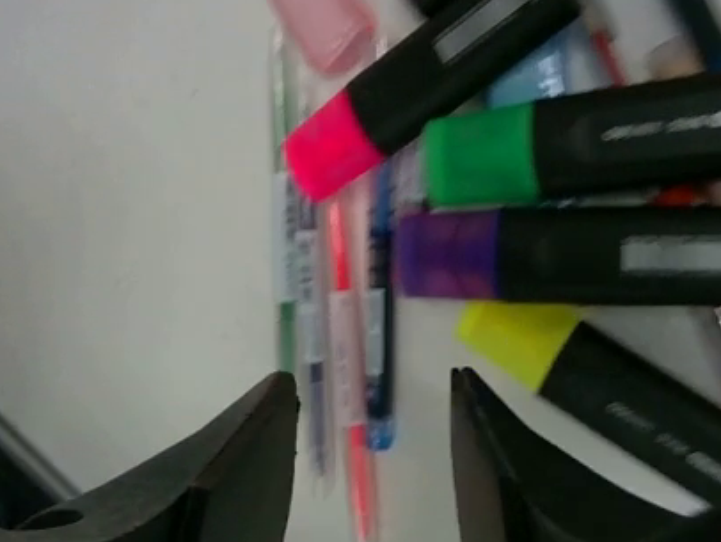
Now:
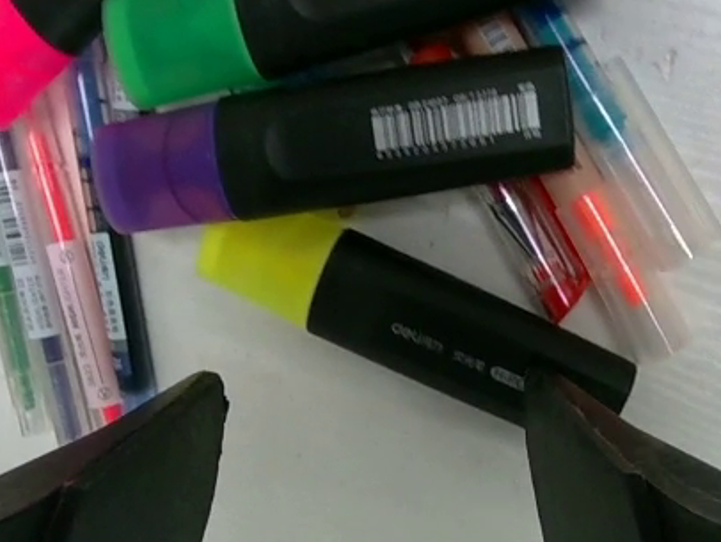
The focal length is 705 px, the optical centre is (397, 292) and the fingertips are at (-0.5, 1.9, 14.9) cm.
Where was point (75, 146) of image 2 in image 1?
[367, 220]
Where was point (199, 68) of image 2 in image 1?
[490, 185]
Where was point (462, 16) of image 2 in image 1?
[709, 174]
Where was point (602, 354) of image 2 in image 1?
out of view
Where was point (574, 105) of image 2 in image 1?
out of view
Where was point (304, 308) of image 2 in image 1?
[540, 377]
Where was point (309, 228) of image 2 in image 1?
[551, 315]
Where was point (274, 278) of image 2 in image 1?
[517, 350]
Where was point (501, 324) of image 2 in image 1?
[704, 419]
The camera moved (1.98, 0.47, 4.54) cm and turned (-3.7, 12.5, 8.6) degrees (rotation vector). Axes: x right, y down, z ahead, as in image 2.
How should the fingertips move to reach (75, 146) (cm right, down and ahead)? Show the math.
Match in image 1: (367, 220)
Lens distortion: small
With the camera's turn undone = (367, 220) rotated by (3.7, -12.5, -8.6) degrees = (194, 188)
Shift in x = 194 - 75 = 119 px
Pixels from centre = 194 - 397 = -203 px
Depth = (focal length * move right - pixels from centre * move ahead) / shift = (705 * 1.98 - (-203) * 4.54) / 119 = (1395.9 - (-921.62)) / 119 = 2317.52 / 119 = 19.5 cm
Right of the camera = (x - centre x) * depth / focal length = (75 - 397) * 19.5 / 705 = -8.9 cm
Down from the camera = (y - centre y) * depth / focal length = (146 - 292) * 19.5 / 705 = -4.0 cm
From the fingertips = (right, down, depth) - fingertips = (-8.9, -4.0, 19.5) - (-0.5, 1.9, 14.9) = (-8.4, -5.9, 4.6) cm
Between the fingers? no
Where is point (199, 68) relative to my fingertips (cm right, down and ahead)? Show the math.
Match in image 1: (490, 185)
Lens distortion: small
With the camera's turn undone = (490, 185) rotated by (3.7, -12.5, -8.6) degrees = (316, 137)
Shift in x = 316 - 199 = 117 px
Pixels from centre = 316 - 397 = -81 px
Depth = (focal length * move right - pixels from centre * move ahead) / shift = (705 * 1.98 - (-81) * 4.54) / 117 = (1395.9 - (-367.74)) / 117 = 1763.64 / 117 = 15.1 cm
Right of the camera = (x - centre x) * depth / focal length = (199 - 397) * 15.1 / 705 = -4.2 cm
Down from the camera = (y - centre y) * depth / focal length = (68 - 292) * 15.1 / 705 = -4.8 cm
From the fingertips = (right, down, depth) - fingertips = (-4.2, -4.8, 15.1) - (-0.5, 1.9, 14.9) = (-3.7, -6.7, 0.2) cm
Between the fingers? no
